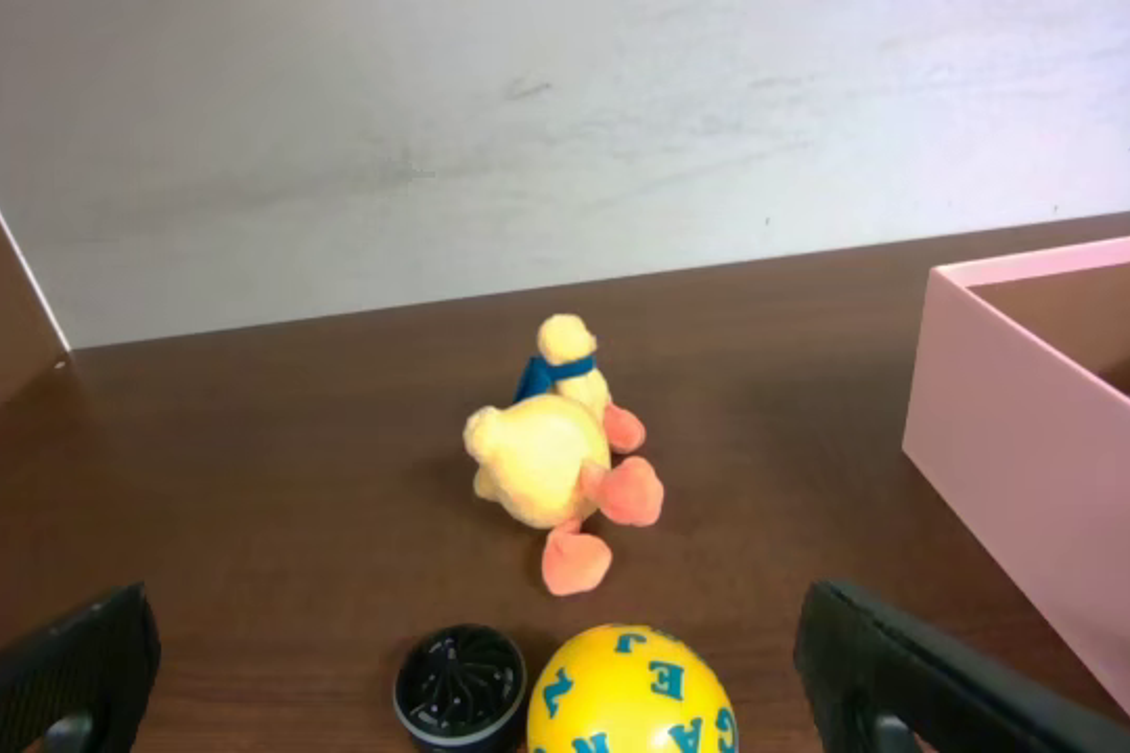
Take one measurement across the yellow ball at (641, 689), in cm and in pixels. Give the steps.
Physical span ~ 6.0 cm
Opposite edges: (534, 689), (722, 689)
Apparent span = 722 - 534 = 188 px
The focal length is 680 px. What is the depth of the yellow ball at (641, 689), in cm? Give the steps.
Depth = focal length * physical span / apparent span = 680 * 6.0 / 188 = 21.7 cm
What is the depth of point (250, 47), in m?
0.558
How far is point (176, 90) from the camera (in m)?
0.582
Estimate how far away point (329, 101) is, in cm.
57.2
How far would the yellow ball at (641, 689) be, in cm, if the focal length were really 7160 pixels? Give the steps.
Depth = focal length * physical span / apparent span = 7160 * 6.0 / 188 = 228.5 cm
